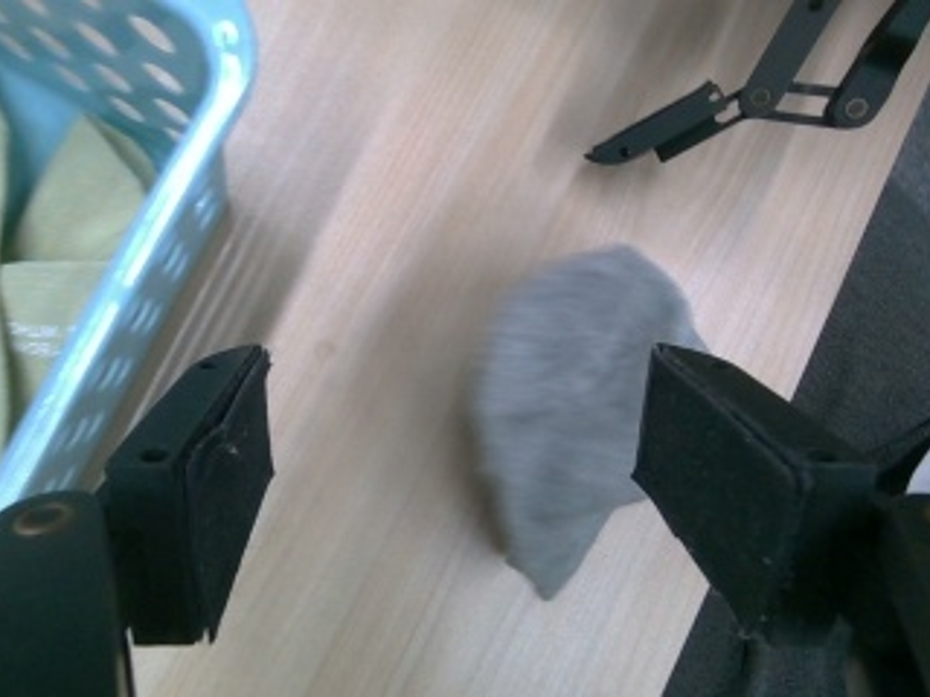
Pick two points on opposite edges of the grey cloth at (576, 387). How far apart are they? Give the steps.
Physical span ≈ 10.6 cm
Edges: (506, 558), (633, 249)
Span in the image = √((633 - 506)² + (558 - 249)²) = 334 px
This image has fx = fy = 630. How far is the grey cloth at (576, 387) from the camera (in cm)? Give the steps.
Distance = focal length · physical span / span in the image = 630 · 10.6 / 334 = 20.0 cm
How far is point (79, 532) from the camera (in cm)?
6.3
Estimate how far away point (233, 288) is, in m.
0.183
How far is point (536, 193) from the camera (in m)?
0.204
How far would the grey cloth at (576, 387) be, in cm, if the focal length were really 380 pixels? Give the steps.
Distance = focal length · physical span / span in the image = 380 · 10.6 / 334 = 12.1 cm
